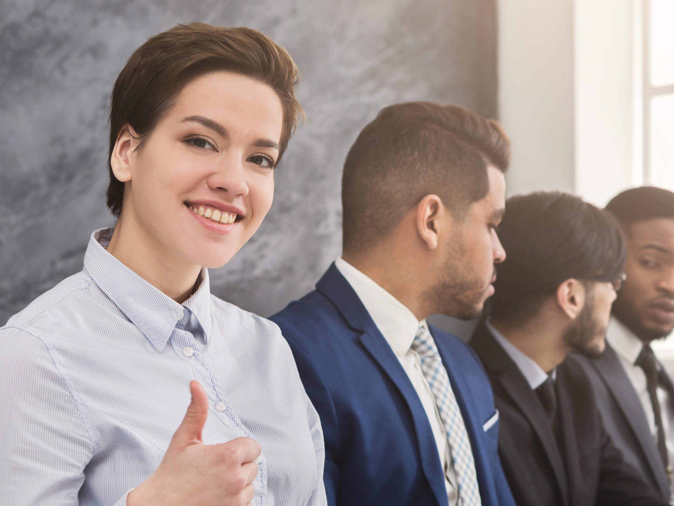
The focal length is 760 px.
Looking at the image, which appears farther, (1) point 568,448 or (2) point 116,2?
(1) point 568,448

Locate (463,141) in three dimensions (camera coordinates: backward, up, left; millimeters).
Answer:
(-1901, 281, -318)

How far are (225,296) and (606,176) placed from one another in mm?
1975

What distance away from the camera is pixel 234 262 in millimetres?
1917

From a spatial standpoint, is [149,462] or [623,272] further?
[623,272]

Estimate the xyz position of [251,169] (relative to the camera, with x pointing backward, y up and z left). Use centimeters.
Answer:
(-113, 12, 12)

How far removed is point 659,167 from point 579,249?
1.44 m

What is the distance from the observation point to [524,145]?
3.13 m

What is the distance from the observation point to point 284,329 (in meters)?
1.56

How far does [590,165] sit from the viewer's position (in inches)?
123

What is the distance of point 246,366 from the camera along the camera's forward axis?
1.14m

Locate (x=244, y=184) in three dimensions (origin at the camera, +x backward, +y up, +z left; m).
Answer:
(-1.09, 0.10, 0.13)

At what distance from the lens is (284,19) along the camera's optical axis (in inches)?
82.5

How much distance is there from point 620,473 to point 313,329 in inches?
43.1

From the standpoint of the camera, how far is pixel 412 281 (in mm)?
1782

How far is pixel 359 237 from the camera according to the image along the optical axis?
6.02 ft

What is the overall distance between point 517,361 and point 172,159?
1.36 metres

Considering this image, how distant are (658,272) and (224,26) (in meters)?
1.73

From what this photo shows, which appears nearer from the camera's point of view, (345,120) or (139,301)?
(139,301)

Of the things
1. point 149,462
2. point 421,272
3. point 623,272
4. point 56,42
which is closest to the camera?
point 149,462

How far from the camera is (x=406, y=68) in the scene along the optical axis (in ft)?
8.54

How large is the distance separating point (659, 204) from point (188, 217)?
1.96 metres

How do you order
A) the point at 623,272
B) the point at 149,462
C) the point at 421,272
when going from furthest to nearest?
the point at 623,272, the point at 421,272, the point at 149,462
